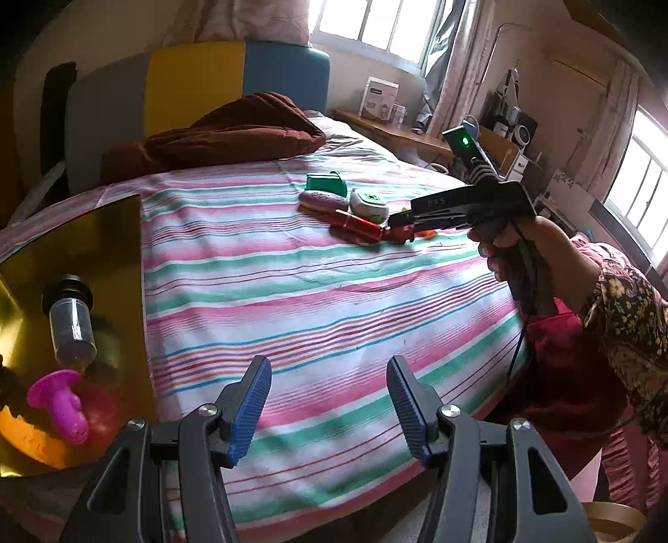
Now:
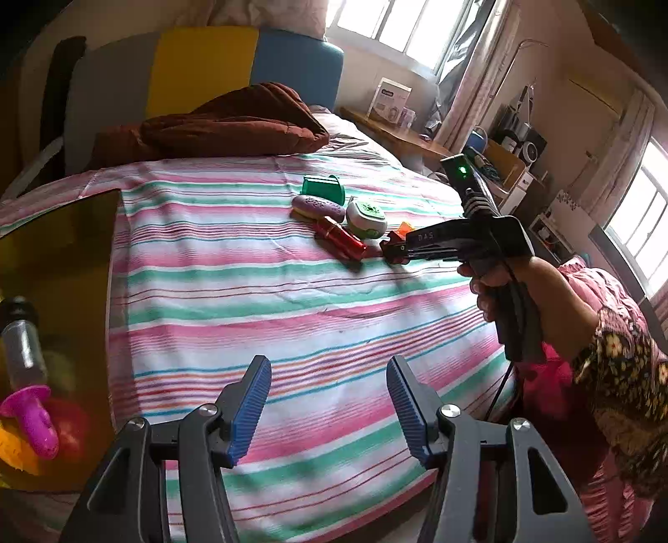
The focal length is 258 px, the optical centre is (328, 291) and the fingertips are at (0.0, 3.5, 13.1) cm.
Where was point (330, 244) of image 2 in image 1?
[338, 231]
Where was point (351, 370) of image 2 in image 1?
[369, 335]
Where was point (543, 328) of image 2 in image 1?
[553, 281]
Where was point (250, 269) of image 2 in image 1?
[267, 257]
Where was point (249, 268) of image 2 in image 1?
[266, 256]
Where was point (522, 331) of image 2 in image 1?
[534, 284]
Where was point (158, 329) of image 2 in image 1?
[187, 312]
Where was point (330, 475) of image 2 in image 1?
[358, 432]
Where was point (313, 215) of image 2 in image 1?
[319, 208]
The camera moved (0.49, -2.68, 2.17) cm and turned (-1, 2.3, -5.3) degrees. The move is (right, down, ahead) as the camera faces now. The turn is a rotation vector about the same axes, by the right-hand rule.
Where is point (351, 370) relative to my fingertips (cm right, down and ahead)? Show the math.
Same point in image 1: (369, 335)
Lens distortion: small
Without the rotation = (369, 335) rotated by (1, -2.3, 5.3) degrees = (354, 333)
Parallax in y = 333 − 370 = -37 px
Pixels from centre = 333 − 291 = 42 px
Depth = (focal length × move down − pixels from centre × move ahead) ÷ parallax = (258 × (-2.68) − 42 × 2.17) ÷ (-37) = (-691.44 − 91.14) ÷ (-37) = -782.58 ÷ (-37) = 21.2 cm
Right of the camera ≈ 2.0 cm
Down from the camera ≈ 6.7 cm
Offset = (right, down, depth) − fingertips = (2.0, 6.7, 21.2) − (0.0, 3.5, 13.1) = (2.0, 3.2, 8.1) cm
If I closed now, would that point be between the fingertips? no
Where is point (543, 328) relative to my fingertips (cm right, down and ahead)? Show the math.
Same point in image 1: (553, 281)
Lens distortion: too large to triangulate
Depth by eye ≈ 16.9 cm
Right of the camera ≈ 19.3 cm
Down from the camera ≈ 3.3 cm
Offset = (right, down, depth) − fingertips = (19.3, 3.3, 16.9) − (0.0, 3.5, 13.1) = (19.3, -0.2, 3.8) cm
If I closed now, would that point be between the fingertips? no
